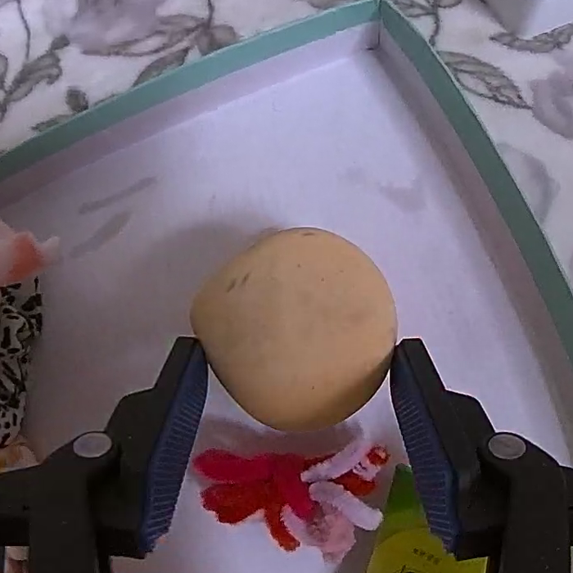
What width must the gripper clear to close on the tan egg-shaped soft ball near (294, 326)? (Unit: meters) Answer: 0.046 meters
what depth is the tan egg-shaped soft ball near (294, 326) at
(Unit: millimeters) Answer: 109 millimeters
